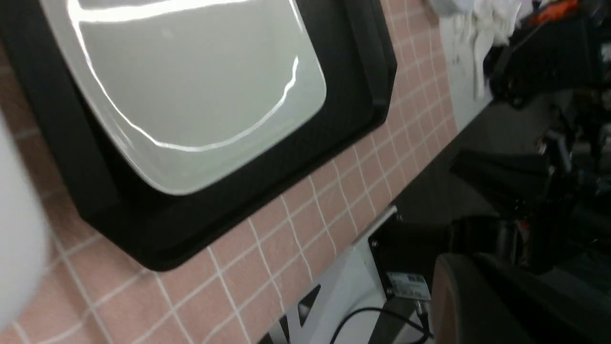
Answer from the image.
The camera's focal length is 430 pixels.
Q: Looking at this photo, what's the depth of pixel (3,286) in centimetres? A rough figure will do.
A: 23
Q: Looking at this photo, what's the depth of pixel (432,21) in centimetres? A rough figure will do.
A: 66
Q: Looking at this photo, what's the depth of pixel (42,133) in centimetres? A rough figure will do.
A: 23
Q: Looking at this photo, what's the depth of pixel (173,52) in centimetres? A rough figure will do.
A: 33
